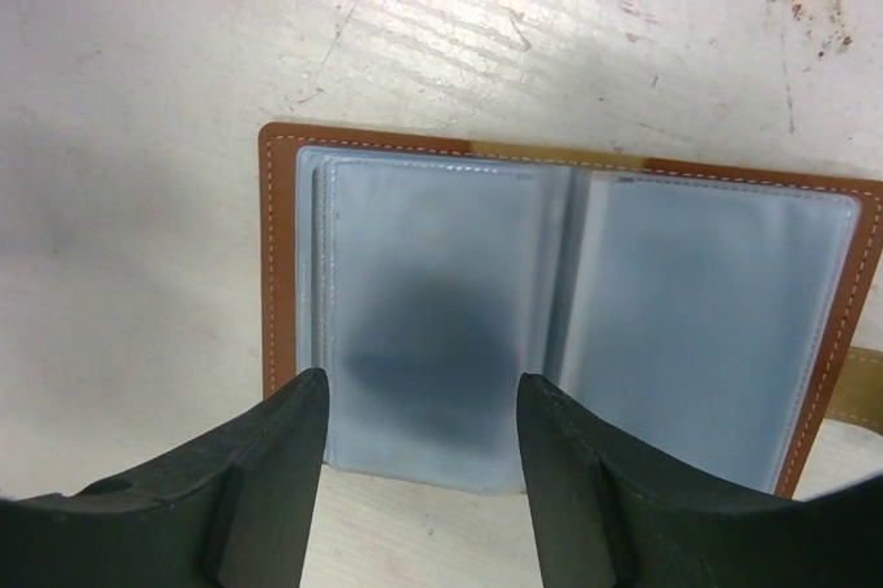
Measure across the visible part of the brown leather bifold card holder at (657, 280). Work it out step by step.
True size ≈ 16.1 cm
Edge pixels: (262, 296), (848, 350)
Apparent size = √((848 - 262)² + (350 - 296)²) = 588 px
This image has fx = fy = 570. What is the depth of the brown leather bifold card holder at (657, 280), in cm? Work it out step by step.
Distance = focal length · true size / apparent size = 570 · 16.1 / 588 = 15.6 cm
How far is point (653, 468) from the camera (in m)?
0.083
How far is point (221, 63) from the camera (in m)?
0.153
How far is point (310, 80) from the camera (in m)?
0.150
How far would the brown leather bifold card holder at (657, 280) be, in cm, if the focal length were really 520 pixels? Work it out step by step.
Distance = focal length · true size / apparent size = 520 · 16.1 / 588 = 14.2 cm
